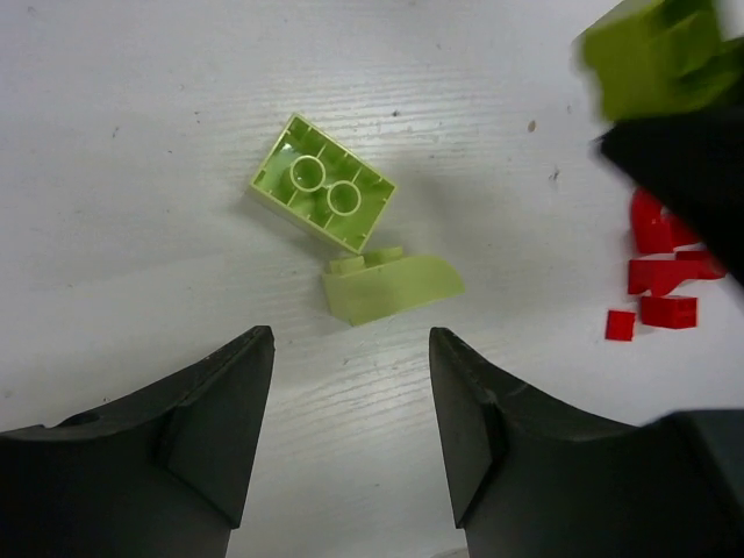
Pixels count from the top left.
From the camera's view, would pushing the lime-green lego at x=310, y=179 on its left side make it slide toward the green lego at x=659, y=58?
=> yes
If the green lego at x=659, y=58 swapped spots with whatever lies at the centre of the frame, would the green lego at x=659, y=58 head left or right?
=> left
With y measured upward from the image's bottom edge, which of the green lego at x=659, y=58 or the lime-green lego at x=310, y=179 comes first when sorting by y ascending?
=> the lime-green lego
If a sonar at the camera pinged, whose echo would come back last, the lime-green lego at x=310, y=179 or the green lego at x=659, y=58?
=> the lime-green lego
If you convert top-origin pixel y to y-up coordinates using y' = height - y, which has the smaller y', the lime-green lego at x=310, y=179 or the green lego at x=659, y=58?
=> the lime-green lego
